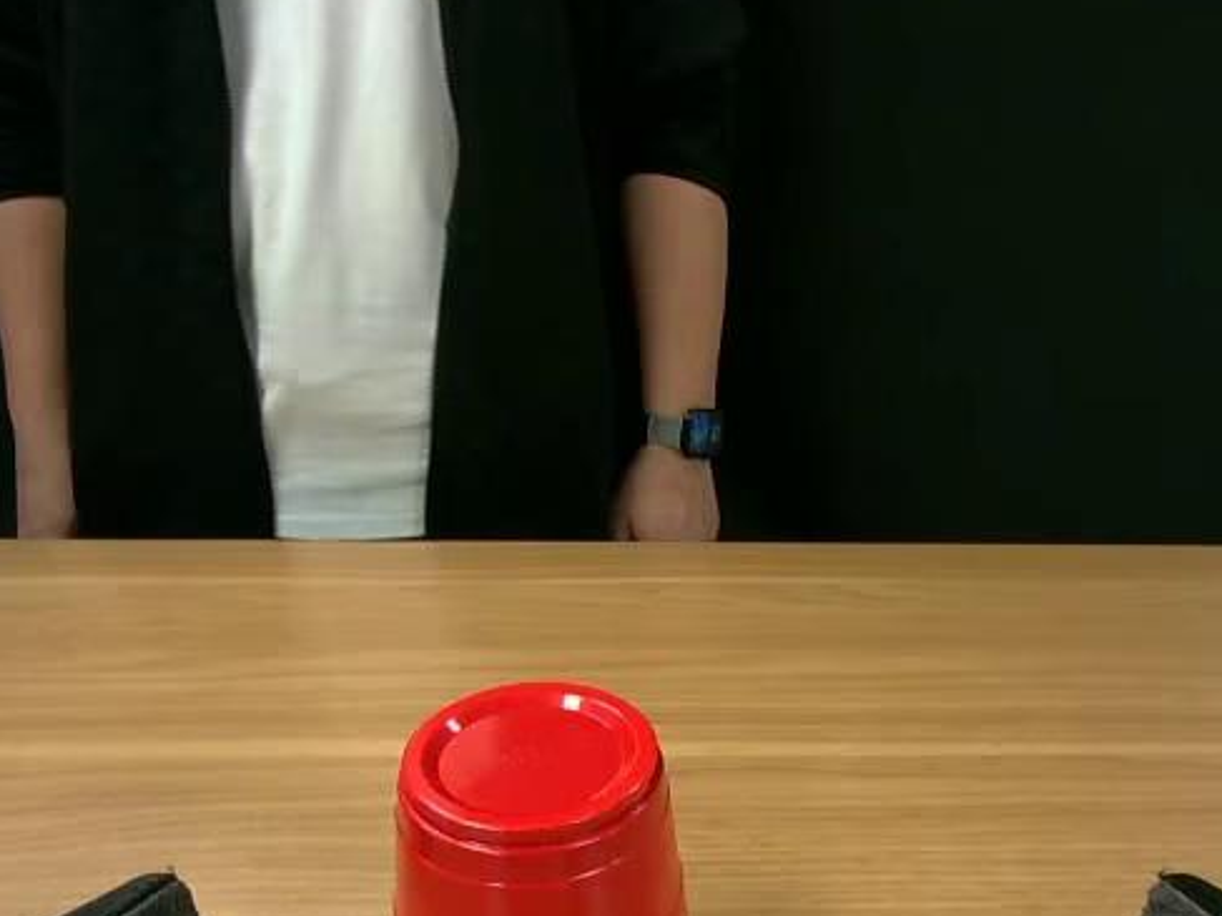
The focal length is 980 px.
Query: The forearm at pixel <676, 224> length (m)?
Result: 0.157 m
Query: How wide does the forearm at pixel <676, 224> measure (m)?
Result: 0.062 m
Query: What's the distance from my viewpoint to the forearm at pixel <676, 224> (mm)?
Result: 662 mm
